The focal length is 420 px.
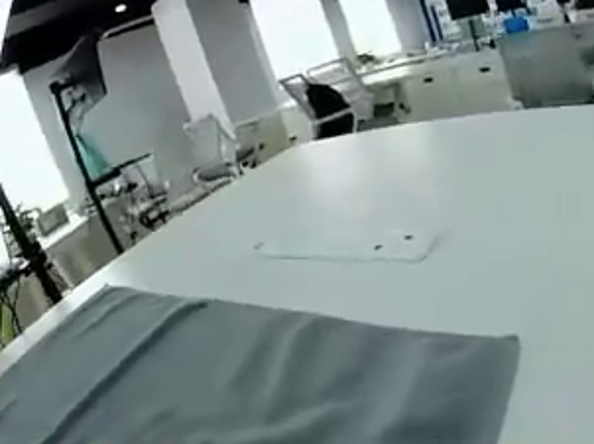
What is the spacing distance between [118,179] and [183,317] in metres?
2.248

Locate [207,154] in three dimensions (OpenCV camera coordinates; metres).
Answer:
(-0.779, -0.596, 3.532)

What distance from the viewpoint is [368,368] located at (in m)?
0.267

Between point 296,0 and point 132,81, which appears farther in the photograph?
point 296,0

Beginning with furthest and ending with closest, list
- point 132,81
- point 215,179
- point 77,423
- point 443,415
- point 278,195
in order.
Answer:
point 132,81 → point 215,179 → point 278,195 → point 77,423 → point 443,415

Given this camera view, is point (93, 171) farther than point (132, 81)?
No

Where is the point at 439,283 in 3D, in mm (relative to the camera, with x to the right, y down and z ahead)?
(118, 50, 328)

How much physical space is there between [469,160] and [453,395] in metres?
0.452

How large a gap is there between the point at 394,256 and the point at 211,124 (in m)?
3.362

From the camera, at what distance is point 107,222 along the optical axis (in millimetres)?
1988

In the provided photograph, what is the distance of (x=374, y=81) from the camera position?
3036 millimetres

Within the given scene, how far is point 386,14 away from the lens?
649.9 cm

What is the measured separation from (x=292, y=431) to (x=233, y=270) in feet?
1.019

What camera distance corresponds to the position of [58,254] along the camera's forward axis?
2.060 meters

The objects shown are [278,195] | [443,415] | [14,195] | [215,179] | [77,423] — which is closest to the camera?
[443,415]

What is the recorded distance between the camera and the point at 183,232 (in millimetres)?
834

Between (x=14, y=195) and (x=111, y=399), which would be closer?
(x=111, y=399)

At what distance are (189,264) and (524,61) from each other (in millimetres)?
2043

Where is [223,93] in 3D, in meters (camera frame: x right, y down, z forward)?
(-0.842, -1.438, 4.448)

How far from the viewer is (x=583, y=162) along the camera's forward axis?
0.438 meters

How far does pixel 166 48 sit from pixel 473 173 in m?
4.942

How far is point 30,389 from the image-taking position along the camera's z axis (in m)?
0.453

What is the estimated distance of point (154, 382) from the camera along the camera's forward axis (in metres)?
0.354
